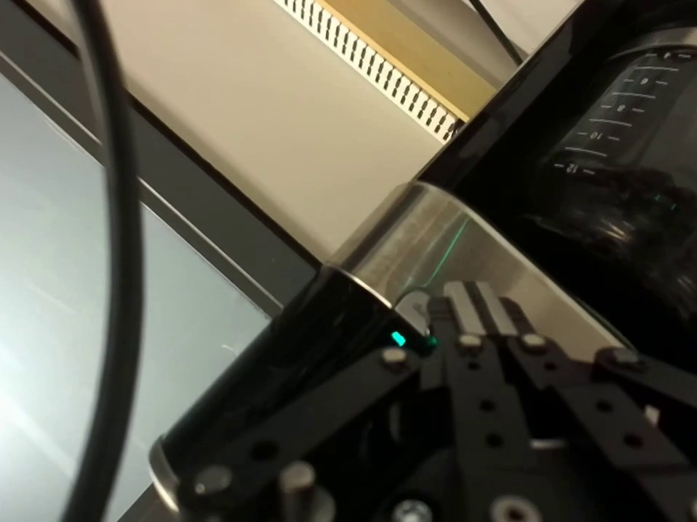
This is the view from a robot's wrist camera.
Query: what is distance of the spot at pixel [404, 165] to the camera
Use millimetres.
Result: Estimated at 610 mm.
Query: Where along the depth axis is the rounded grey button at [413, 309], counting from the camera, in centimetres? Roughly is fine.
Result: About 17 cm.
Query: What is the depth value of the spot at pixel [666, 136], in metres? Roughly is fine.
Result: I'd say 0.22 m.
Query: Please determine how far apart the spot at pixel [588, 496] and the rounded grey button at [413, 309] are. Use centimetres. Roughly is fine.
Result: About 9 cm.
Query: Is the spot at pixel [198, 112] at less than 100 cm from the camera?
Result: yes
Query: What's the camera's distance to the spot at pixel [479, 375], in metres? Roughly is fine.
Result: That's 0.11 m.
